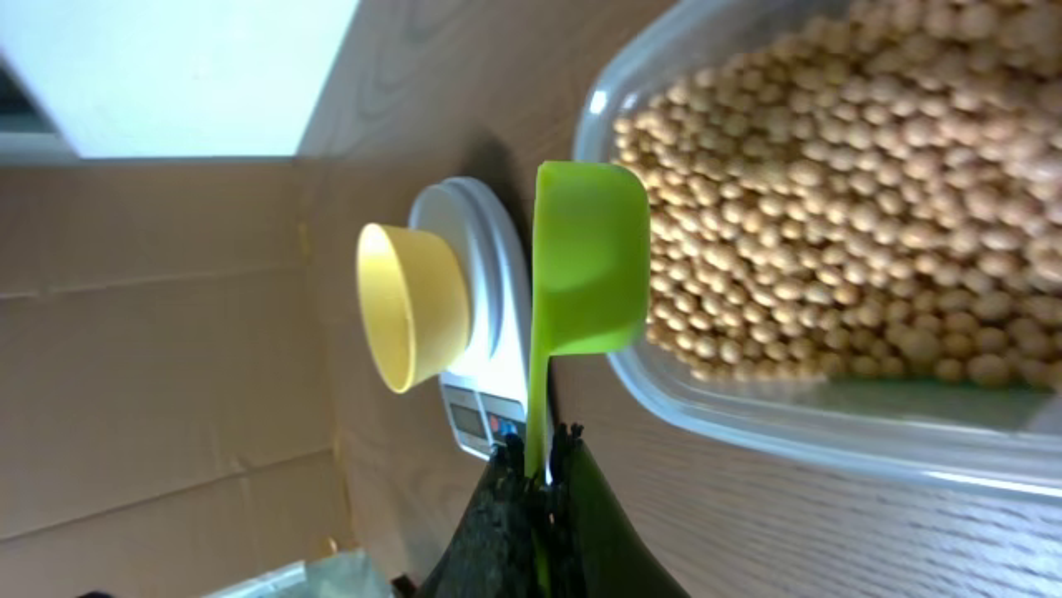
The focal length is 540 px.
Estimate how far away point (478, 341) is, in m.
0.361
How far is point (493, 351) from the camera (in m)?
0.369
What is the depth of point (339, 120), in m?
0.735
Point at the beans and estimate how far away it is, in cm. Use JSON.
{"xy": [847, 216], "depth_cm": 13.6}
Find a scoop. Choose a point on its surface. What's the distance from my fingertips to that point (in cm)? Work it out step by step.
Where the fingertips would meet: pixel (524, 494), depth: about 9.5 cm
Scoop: pixel (584, 258), depth: about 10.7 cm
Ahead = object depth - fingertip depth = 10.7 - 9.5 = 1.2 cm
Right of the fingertips: about 1.2 cm
Down from the fingertips: about -4.2 cm
Straight-line distance = sqrt(ahead^2 + right^2 + down^2) = sqrt(1.2^2 + 1.2^2 + (-4.2)^2) = 4.5 cm
